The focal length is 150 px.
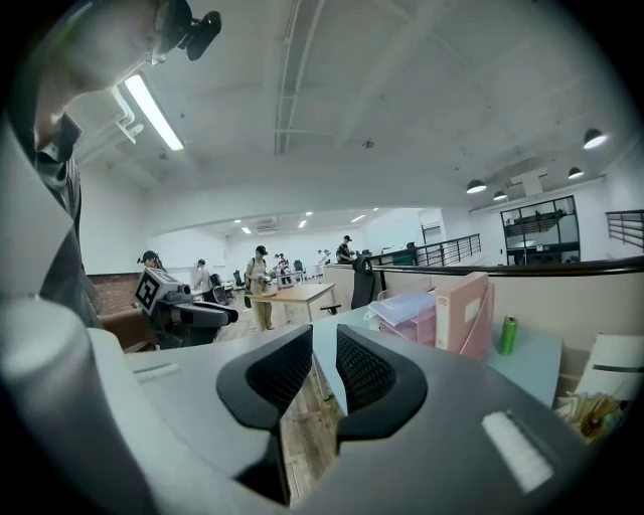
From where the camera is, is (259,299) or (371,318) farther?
(259,299)

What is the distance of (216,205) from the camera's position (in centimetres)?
245.1

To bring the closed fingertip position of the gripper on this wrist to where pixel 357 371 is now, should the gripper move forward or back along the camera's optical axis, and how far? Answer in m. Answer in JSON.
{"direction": "back", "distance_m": 0.032}

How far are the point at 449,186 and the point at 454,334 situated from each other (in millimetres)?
5528

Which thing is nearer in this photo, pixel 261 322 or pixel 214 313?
pixel 214 313

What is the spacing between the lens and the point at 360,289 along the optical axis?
144.8cm

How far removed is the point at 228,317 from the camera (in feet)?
0.78

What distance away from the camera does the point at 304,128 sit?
7.119 ft

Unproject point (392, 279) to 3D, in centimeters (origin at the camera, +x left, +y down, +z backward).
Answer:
(-59.7, 23.9, -123.0)

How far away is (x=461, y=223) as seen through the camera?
4640mm

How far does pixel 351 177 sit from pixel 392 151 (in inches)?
49.20

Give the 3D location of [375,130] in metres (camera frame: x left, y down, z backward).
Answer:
(-0.994, -2.307, -2.356)

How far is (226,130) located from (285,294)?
2.77 metres

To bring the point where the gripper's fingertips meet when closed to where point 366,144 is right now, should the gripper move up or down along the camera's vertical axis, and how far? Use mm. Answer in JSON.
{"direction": "up", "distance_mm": 1807}

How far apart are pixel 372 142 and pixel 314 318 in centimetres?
276.8

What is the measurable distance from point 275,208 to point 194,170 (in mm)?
1902

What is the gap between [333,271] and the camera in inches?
97.95

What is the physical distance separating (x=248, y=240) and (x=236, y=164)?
3.33 metres

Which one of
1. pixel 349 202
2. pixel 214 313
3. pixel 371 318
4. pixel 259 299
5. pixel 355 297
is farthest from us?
pixel 349 202

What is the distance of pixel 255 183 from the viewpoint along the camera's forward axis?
8.559ft

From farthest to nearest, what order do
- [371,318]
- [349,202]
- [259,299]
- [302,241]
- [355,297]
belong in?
[302,241] > [349,202] > [259,299] > [355,297] > [371,318]

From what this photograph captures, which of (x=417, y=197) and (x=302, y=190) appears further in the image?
(x=417, y=197)

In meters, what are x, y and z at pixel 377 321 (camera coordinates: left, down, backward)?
(-0.275, 0.354, -0.705)

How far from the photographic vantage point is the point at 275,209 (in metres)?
2.74

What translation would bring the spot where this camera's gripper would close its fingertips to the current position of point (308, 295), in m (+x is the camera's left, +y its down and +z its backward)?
(0.190, 0.518, -1.821)

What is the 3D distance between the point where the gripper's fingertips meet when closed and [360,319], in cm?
94.7

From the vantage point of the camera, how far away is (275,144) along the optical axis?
2.38 m
